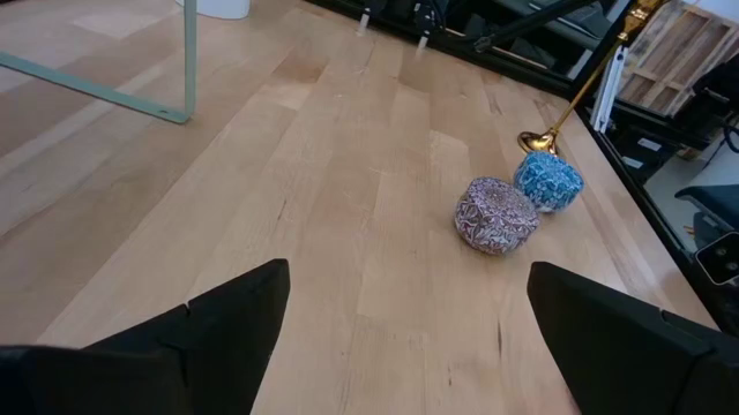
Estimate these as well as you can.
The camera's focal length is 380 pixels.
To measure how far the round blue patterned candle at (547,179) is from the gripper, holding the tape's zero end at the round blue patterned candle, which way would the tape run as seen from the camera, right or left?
left
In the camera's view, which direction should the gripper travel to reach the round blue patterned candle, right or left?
right
